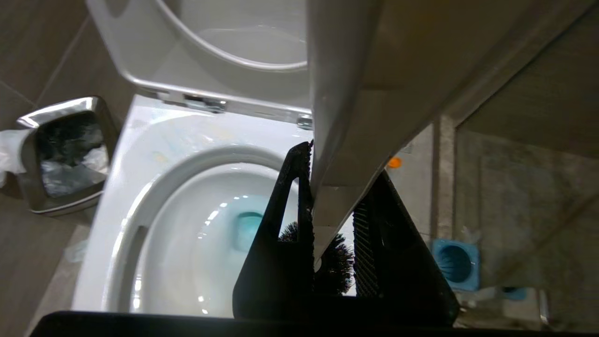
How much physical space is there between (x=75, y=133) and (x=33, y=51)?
0.569 ft

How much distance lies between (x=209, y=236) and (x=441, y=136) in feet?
2.396

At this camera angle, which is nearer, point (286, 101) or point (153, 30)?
point (153, 30)

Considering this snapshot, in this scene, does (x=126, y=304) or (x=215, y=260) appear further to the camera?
(x=215, y=260)

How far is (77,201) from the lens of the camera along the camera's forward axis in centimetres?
55.7

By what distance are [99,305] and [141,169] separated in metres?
0.185

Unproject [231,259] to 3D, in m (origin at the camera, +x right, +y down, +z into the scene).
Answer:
(-0.130, 0.171, 0.575)

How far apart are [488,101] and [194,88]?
2.407ft

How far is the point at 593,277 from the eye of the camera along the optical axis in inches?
31.27

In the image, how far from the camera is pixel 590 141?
0.868 metres

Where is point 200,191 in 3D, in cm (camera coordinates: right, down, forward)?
(-17.2, 3.8, 52.6)

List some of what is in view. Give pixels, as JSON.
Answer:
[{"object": "white handle", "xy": [337, 117]}]

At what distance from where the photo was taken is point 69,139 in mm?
643

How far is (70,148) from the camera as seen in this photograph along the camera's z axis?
2.120ft

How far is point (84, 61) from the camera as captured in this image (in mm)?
727

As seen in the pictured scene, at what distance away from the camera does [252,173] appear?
52.4 centimetres

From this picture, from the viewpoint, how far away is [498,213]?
2.816 feet

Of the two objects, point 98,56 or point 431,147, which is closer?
point 98,56
